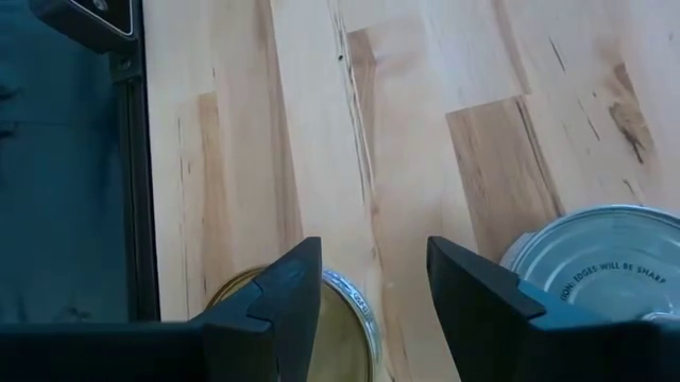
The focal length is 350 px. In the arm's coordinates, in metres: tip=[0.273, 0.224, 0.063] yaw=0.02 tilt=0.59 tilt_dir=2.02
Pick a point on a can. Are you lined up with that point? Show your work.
Can: at (600, 259)
Where the gripper would land: (404, 251)
Error right in the picture ≈ 0.078 m
Error up in the picture ≈ -0.003 m
Picture right, in the arm's axes = (cos(yaw), sin(yaw)) = (cos(0.02), sin(0.02)) = (1.000, 0.020)
Picture up, in the arm's axes = (-sin(yaw), cos(yaw)) = (-0.020, 1.000)
Move = error right * picture right + error up * picture up = 0.078 * (1.000, 0.020) + (-0.003) * (-0.020, 1.000) = (0.078, -0.001) m
New position = tip + move = (0.273, 0.224) + (0.078, -0.001) = (0.351, 0.223) m
Distance to move = sqrt(0.078^2 + (-0.001)^2) = 0.078 m
Lined up (within 0.02 m)? 0.078 >= 0.02, so no
